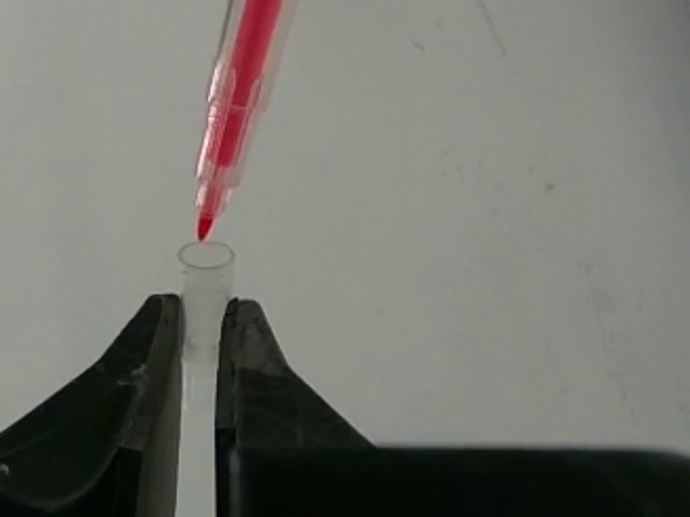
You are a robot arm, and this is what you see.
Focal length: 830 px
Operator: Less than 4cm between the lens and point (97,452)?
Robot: no
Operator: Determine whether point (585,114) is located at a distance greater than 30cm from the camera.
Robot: yes
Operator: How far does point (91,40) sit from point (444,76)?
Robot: 35.9cm
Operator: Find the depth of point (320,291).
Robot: 74.1cm
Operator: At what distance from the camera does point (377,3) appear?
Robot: 80.6cm
